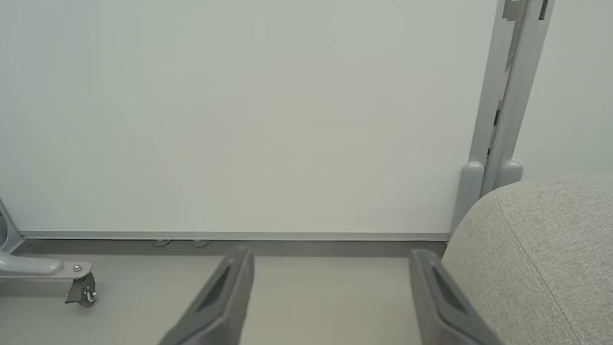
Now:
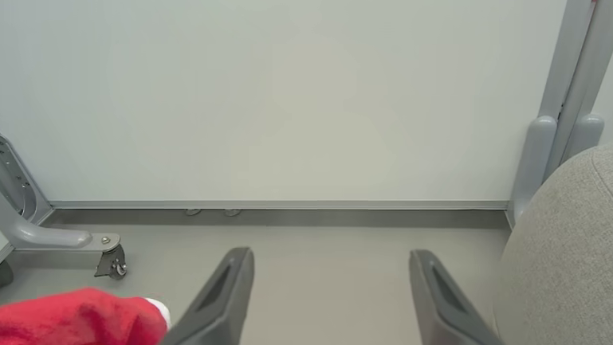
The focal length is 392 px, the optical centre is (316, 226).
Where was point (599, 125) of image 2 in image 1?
[519, 170]
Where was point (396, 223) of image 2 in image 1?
[353, 253]
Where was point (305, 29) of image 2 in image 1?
[271, 83]
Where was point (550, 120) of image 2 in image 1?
[478, 165]
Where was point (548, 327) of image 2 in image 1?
hidden
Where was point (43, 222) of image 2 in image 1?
[13, 251]
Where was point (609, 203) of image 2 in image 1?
[505, 229]
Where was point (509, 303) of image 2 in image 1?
hidden
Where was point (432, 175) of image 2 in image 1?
[382, 210]
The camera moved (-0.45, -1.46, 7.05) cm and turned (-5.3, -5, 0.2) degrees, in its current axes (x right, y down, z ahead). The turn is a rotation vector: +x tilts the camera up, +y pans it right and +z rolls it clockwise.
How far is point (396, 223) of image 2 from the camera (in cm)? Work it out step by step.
Same point in image 1: (353, 253)
Lens distortion: small
Without the rotation = (353, 253) rotated by (5.3, 5, -0.2) degrees = (388, 217)
Shift in x = 388 − 396 = -8 px, too small to triangulate
Depth ≈ 77.3 cm
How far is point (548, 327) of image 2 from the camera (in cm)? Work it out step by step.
Same point in image 1: hidden, so can't triangulate
Depth ≈ 31.2 cm
